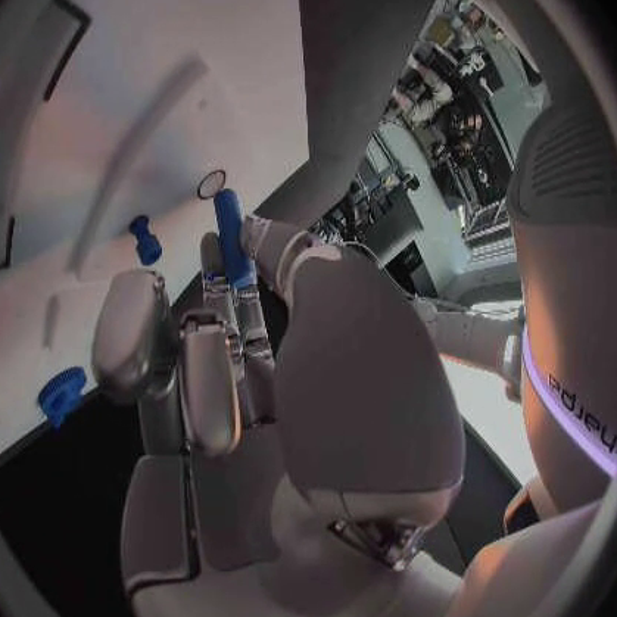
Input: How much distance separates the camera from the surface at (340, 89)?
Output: 4.9 in
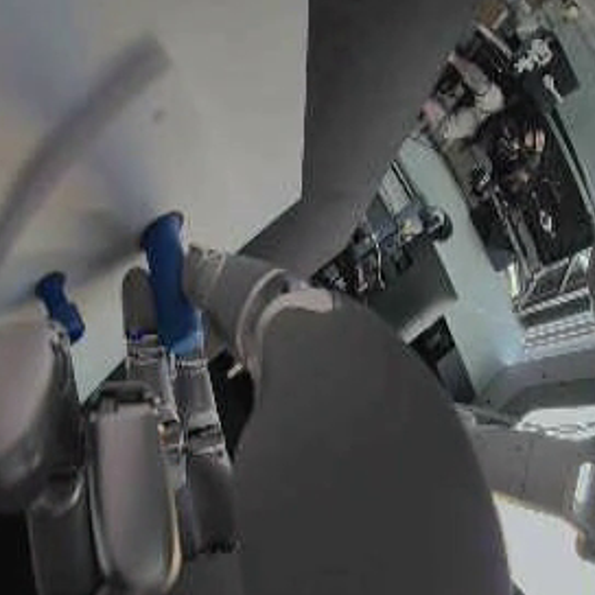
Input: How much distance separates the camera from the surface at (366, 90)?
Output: 6.4 in
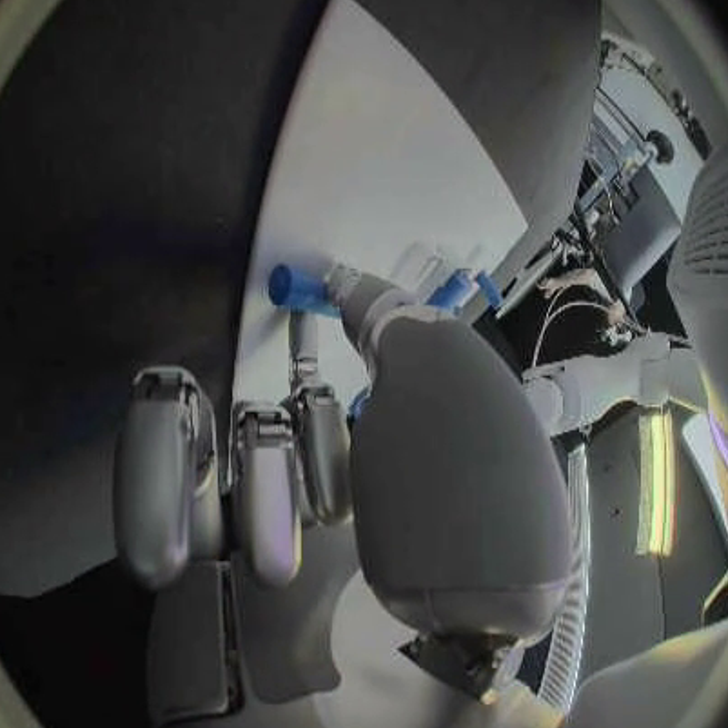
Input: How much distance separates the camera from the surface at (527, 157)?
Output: 5.9 in
